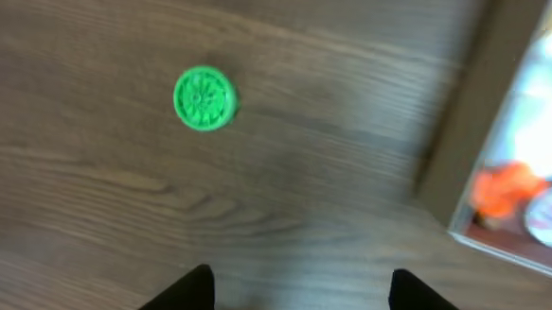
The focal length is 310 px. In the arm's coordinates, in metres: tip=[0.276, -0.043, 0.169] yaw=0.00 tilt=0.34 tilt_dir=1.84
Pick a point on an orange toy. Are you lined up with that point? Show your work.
Orange toy: at (507, 184)
Going straight down, the gripper lands at: (322, 183)
Error right in the picture: about 0.127 m
Error up in the picture: about 0.011 m
Picture right, in the arm's axes = (cos(yaw), sin(yaw)) = (cos(0.00), sin(0.00)) = (1.000, 0.000)
Picture up, in the arm's axes = (-sin(yaw), cos(yaw)) = (0.000, 1.000)
Move = error right * picture right + error up * picture up = 0.127 * (1.000, 0.000) + 0.011 * (0.000, 1.000) = (0.127, 0.011) m
Goal = tip + move = (0.276, -0.043) + (0.127, 0.011) = (0.403, -0.032) m
Distance to move = sqrt(0.127^2 + 0.011^2) = 0.127 m
Lined up (within 0.02 m)? 0.127 >= 0.02, so no
